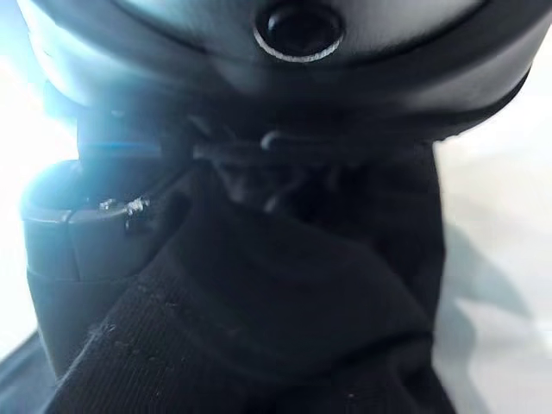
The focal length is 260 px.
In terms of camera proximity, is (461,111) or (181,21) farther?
(461,111)

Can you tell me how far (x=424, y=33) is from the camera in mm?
44

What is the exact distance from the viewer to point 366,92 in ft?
0.166

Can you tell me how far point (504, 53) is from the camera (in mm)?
46

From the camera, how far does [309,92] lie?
51 mm

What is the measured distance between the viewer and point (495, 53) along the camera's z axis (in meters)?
0.045

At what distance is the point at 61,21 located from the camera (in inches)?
1.16

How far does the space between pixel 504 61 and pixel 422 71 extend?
0.051ft

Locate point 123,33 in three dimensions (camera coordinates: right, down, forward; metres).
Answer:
(-0.020, -0.023, 0.033)

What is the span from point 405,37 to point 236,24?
0.093 ft

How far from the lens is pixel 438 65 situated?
0.153 feet

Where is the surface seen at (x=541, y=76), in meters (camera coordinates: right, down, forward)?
(0.112, -0.058, 0.109)

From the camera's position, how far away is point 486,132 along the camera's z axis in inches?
4.06

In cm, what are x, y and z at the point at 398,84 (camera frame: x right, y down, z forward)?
(2.2, -2.4, 4.9)

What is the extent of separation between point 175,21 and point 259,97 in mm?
20

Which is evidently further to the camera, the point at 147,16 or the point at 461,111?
the point at 461,111

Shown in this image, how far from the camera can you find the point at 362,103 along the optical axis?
5.2cm

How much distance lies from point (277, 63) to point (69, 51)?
3.1 centimetres
